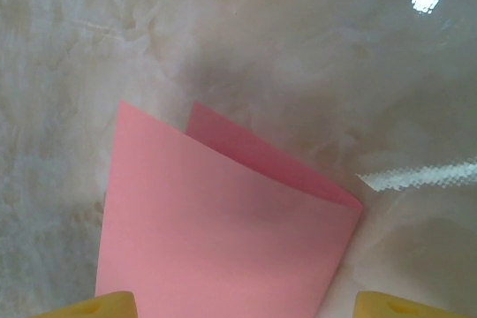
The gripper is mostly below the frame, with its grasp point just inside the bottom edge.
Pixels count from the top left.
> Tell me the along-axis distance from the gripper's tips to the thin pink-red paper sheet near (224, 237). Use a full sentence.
The forward offset of the thin pink-red paper sheet near (224, 237) from the gripper's fingertips along the gripper's pointing direction is 48 mm.
